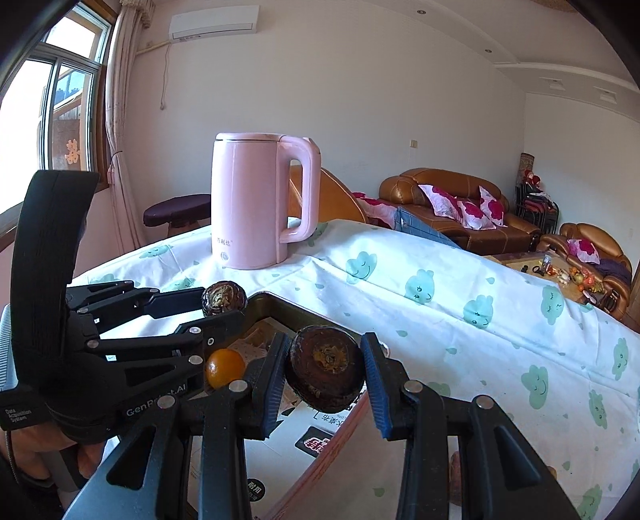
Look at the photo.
* **distance from camera to the surface at (297, 316):** 0.8 feet
* **the surface at (520, 245) / the surface at (297, 316) distance:** 9.8 feet
* **point-to-point distance the surface at (470, 284)–the surface at (508, 159):** 13.2 feet
* **lens-to-surface at (189, 108) distance:** 5.0 feet
* **depth reading for the surface at (508, 159):** 8.8 feet
* **camera depth of the surface at (470, 284):** 1.0 feet
* **camera range to the surface at (413, 190):** 6.9 feet
* **range to the surface at (441, 145):** 7.7 feet
